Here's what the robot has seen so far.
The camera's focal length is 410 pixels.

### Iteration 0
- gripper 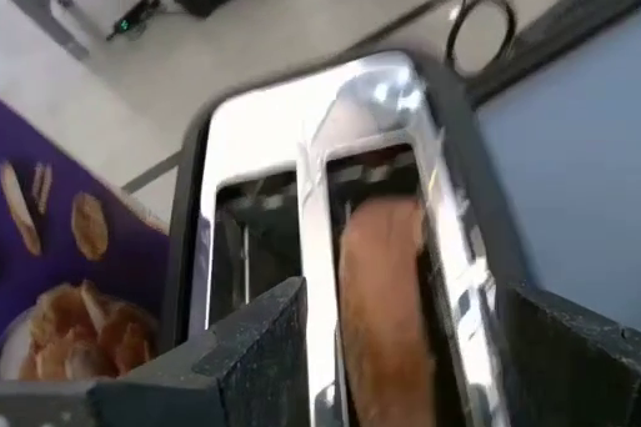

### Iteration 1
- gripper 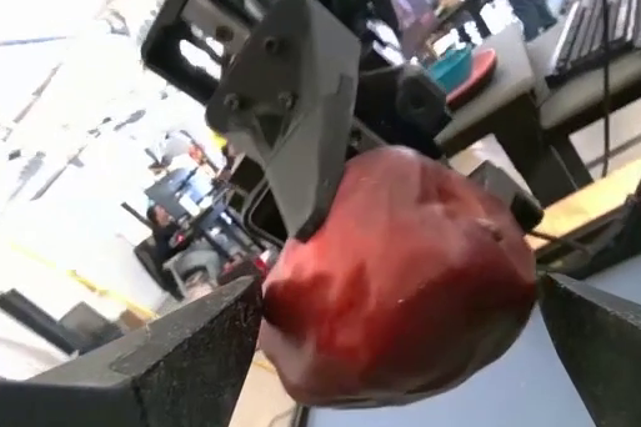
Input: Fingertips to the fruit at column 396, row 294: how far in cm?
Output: 2.7 cm
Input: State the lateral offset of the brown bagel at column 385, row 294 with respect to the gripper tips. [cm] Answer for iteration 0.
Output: 0.6 cm to the left
